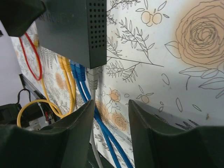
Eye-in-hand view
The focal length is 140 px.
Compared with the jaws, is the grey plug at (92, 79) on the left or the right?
left
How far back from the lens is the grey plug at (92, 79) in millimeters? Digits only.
172
